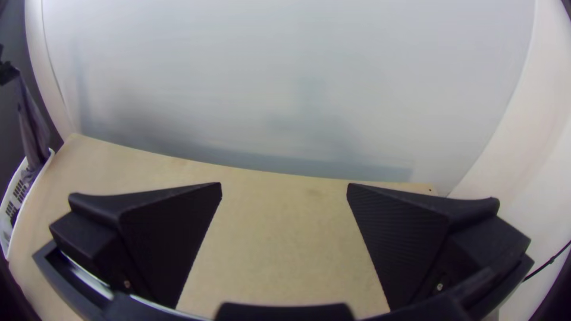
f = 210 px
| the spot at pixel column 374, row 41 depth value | 338 mm |
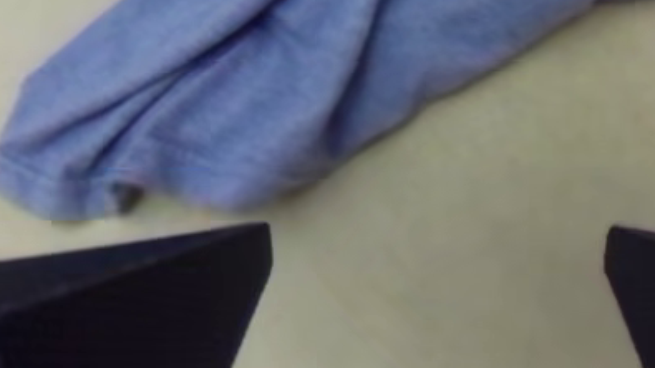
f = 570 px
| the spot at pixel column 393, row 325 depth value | 216 mm |
